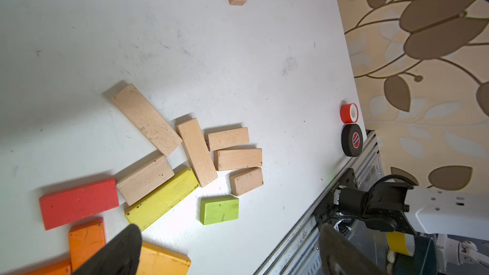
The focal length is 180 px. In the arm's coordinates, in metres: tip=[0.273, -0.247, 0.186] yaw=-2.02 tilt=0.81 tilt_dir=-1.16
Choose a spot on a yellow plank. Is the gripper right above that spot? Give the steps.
Yellow plank: pixel (163, 197)
Spot straight below the gripper: (159, 188)
Gap right in the image ~ 0.006 m
Gap up in the image ~ -0.010 m
Image right, in the arm's axes = (cos(yaw), sin(yaw)) = (cos(-2.02), sin(-2.02)) = (-0.434, -0.901)
Image up, in the arm's axes = (-sin(yaw), cos(yaw)) = (0.901, -0.434)
Move = gap right * image right + gap up * image up = 0.006 * (-0.434, -0.901) + (-0.010) * (0.901, -0.434) = (-0.012, -0.001) m
Goal = tip + move = (0.273, -0.247) + (-0.012, -0.001) = (0.261, -0.248) m
Distance to move = sqrt((-0.012)**2 + (-0.001)**2) = 0.012 m
Lined up (within 0.02 m)? 0.012 < 0.02, so yes
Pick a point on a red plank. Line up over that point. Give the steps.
Red plank: pixel (78, 203)
Spot straight below the gripper: (159, 188)
Gap right in the image ~ -0.077 m
Gap up in the image ~ -0.005 m
Image right, in the arm's axes = (cos(yaw), sin(yaw)) = (cos(-2.02), sin(-2.02)) = (-0.434, -0.901)
Image up, in the arm's axes = (-sin(yaw), cos(yaw)) = (0.901, -0.434)
Move = gap right * image right + gap up * image up = -0.077 * (-0.434, -0.901) + (-0.005) * (0.901, -0.434) = (0.029, 0.072) m
Goal = tip + move = (0.273, -0.247) + (0.029, 0.072) = (0.302, -0.175) m
Distance to move = sqrt(0.029**2 + 0.072**2) = 0.078 m
Lined up already (within 0.02 m)? 0.078 >= 0.02, so no
